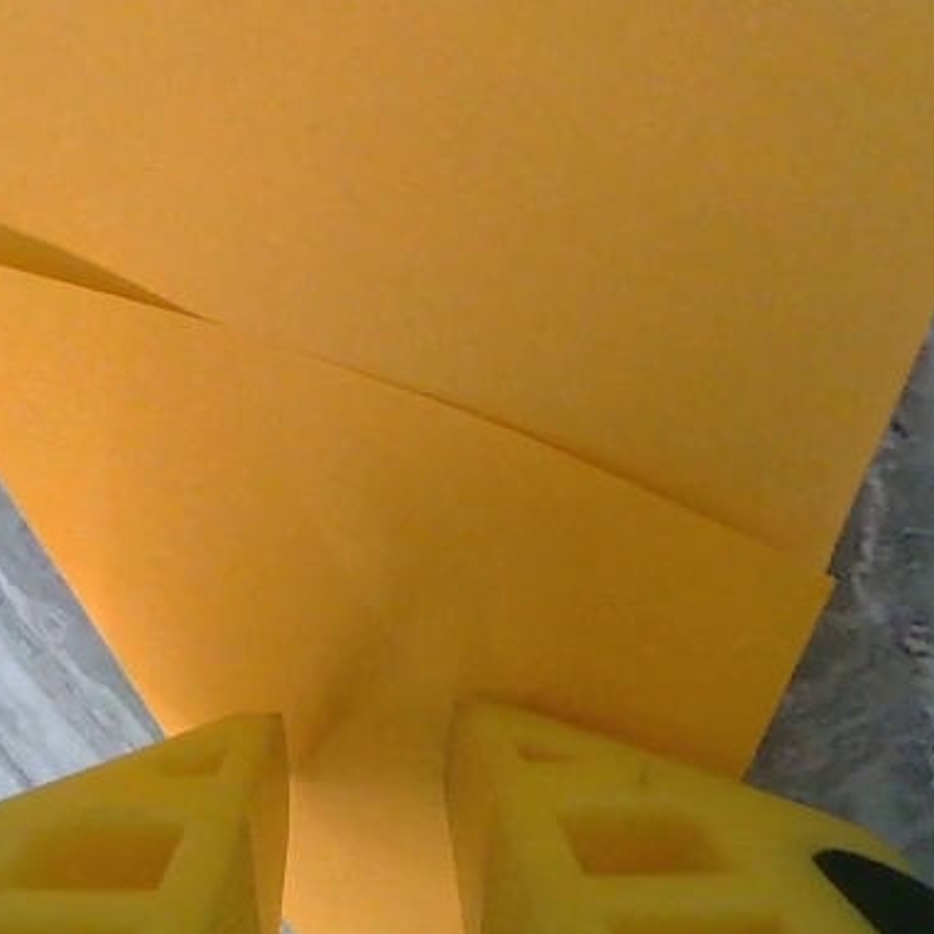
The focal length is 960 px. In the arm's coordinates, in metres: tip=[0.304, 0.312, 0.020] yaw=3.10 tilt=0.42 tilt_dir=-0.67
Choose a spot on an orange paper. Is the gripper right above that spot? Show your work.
Orange paper: pixel (413, 219)
Spot straight below the gripper: (379, 745)
Gap right in the image ≈ 0.004 m
Gap up in the image ≈ 0.051 m
Image right, in the arm's axes = (cos(yaw), sin(yaw)) = (cos(3.10), sin(3.10)) = (-0.999, 0.042)
Image up, in the arm's axes = (-sin(yaw), cos(yaw)) = (-0.042, -0.999)
Move = gap right × image right + gap up × image up = 0.004 × (-0.999, 0.042) + 0.051 × (-0.042, -0.999) = (-0.006, -0.051) m
Target = tip + move = (0.304, 0.312) + (-0.006, -0.051) = (0.298, 0.261) m
Length of the move = √((-0.006)² + (-0.051)²) = 0.051 m
Lined up (within 0.02 m)? 0.051 ≥ 0.02, so no
